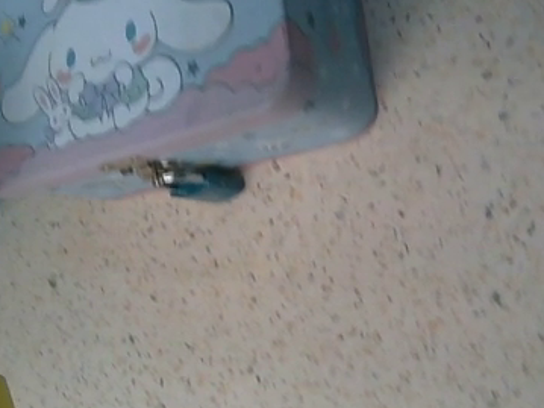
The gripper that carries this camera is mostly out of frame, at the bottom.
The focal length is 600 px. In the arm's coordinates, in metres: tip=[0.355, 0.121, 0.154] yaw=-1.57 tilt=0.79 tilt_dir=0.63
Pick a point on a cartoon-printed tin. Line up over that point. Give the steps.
Cartoon-printed tin: at (168, 32)
Spot straight below the gripper: (507, 328)
Error right in the picture ≈ -0.095 m
Error up in the picture ≈ 0.106 m
Picture right, in the arm's axes = (cos(yaw), sin(yaw)) = (cos(-1.57), sin(-1.57)) = (0.001, -1.000)
Picture up, in the arm's axes = (-sin(yaw), cos(yaw)) = (1.000, 0.001)
Move = error right × picture right + error up × picture up = -0.095 × (0.001, -1.000) + 0.106 × (1.000, 0.001) = (0.106, 0.095) m
New position = tip + move = (0.355, 0.121) + (0.106, 0.095) = (0.461, 0.216) m
Distance to move = √(0.106² + 0.095²) = 0.142 m
Lined up before the move (within 0.02 m)? 0.142 ≥ 0.02, so no
